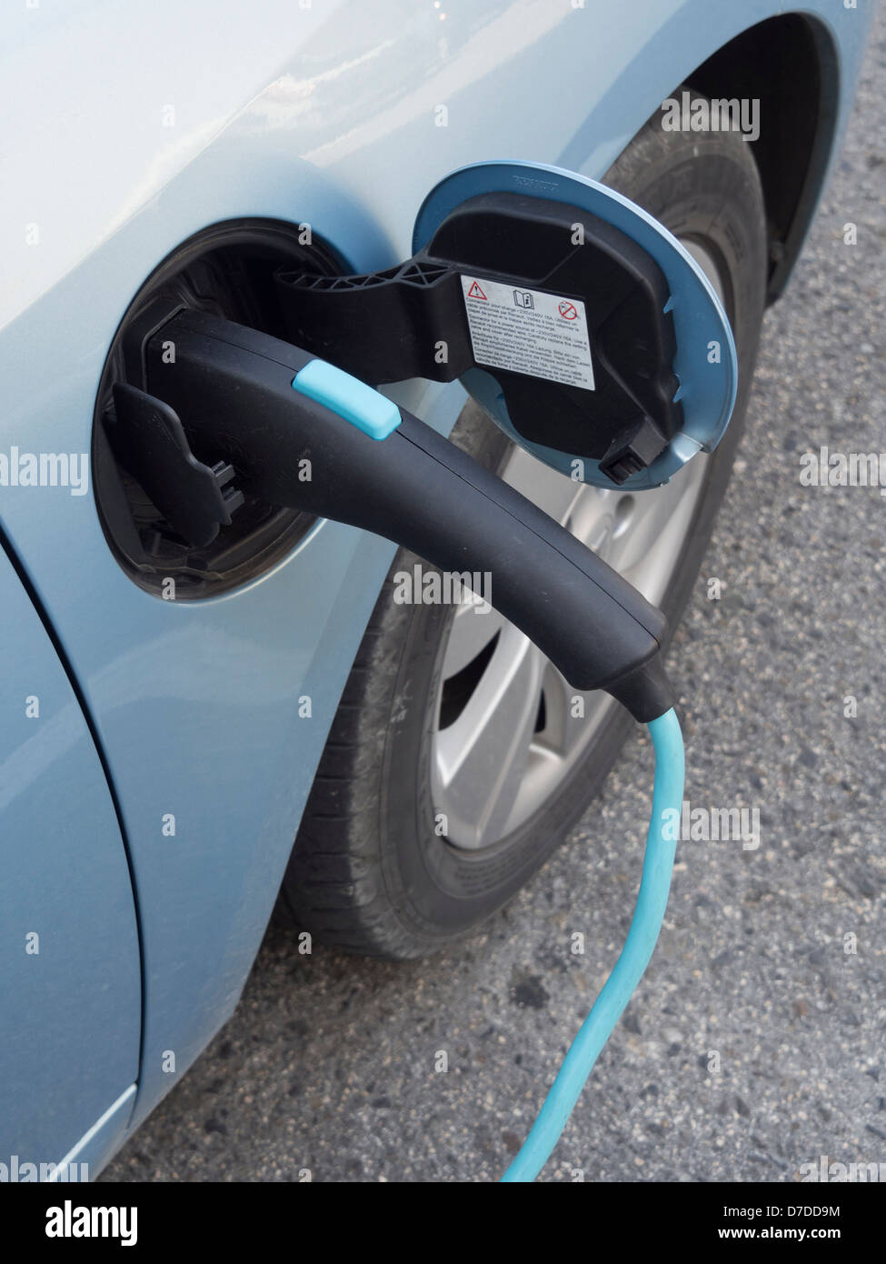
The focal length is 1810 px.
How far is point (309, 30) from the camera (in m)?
0.725
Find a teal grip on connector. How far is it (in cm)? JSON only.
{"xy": [348, 398], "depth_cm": 71.0}
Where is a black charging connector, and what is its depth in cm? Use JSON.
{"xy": [369, 488], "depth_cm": 72.1}
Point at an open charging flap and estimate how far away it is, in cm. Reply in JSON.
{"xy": [541, 321], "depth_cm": 74.4}
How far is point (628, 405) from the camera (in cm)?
75.5
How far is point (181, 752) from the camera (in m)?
0.772
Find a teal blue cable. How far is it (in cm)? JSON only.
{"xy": [623, 963], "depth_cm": 82.5}
